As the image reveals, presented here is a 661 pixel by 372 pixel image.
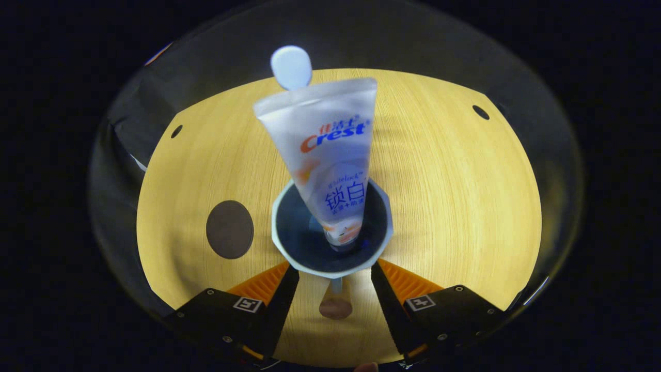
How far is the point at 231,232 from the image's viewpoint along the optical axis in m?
0.198

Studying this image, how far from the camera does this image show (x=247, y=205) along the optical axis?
0.210m

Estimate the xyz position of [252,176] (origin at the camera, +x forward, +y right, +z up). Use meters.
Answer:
(0.223, -0.116, 0.023)

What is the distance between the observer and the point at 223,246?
192 millimetres

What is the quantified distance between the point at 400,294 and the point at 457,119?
350 mm

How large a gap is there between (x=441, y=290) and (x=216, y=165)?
0.342m

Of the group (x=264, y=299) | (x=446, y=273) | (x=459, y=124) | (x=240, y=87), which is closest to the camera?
(x=264, y=299)

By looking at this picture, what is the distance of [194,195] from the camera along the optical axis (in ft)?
0.732

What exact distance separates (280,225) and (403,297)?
0.099 metres

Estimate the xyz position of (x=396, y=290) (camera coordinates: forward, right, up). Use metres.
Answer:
(0.083, 0.042, -0.074)

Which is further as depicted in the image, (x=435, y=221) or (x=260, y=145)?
(x=260, y=145)

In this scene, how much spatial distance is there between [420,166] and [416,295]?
0.625ft

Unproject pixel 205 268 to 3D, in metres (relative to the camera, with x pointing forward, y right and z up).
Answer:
(0.181, -0.206, -0.144)

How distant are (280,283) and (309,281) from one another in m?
0.093

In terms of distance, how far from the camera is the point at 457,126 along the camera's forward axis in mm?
225

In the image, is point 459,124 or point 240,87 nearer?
point 459,124

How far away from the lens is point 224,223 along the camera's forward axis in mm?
203

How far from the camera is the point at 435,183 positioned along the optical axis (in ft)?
0.646

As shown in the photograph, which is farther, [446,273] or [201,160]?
[201,160]

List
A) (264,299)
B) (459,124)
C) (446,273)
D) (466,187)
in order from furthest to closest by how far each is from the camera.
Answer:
(459,124)
(466,187)
(446,273)
(264,299)

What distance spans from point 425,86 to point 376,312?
501mm

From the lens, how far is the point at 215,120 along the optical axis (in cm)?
28.2

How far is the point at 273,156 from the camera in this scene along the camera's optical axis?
23.1 centimetres
